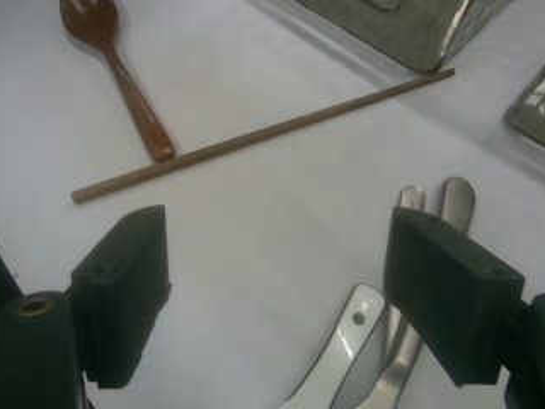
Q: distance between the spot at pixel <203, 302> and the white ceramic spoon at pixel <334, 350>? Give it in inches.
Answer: 2.8 in
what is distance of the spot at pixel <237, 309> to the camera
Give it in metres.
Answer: 0.192 m
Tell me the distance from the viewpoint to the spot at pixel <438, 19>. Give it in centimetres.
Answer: 20.6 cm
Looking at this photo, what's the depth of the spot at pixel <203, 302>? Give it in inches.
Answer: 7.6 in
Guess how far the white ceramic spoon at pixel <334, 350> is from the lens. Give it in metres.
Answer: 0.181 m
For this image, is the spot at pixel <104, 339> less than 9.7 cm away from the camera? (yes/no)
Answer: yes
